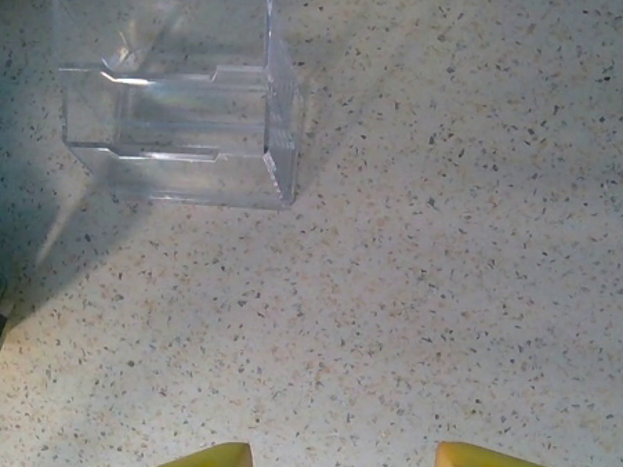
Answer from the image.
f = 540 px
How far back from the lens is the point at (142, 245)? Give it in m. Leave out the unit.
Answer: 0.300
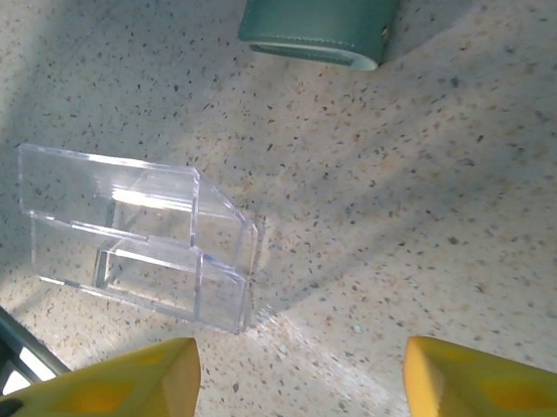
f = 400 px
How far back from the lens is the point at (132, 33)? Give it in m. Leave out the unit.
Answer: 0.254
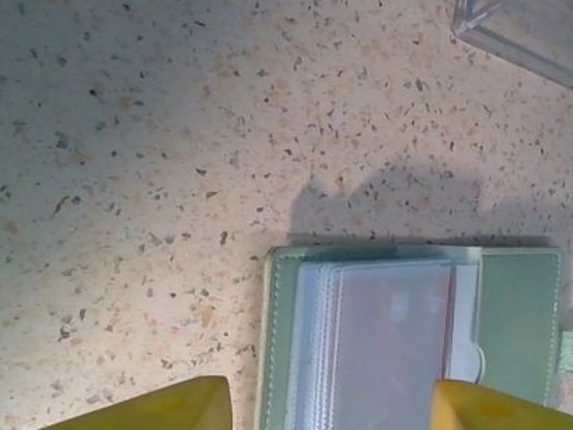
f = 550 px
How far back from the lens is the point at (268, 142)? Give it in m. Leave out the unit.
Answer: 0.178
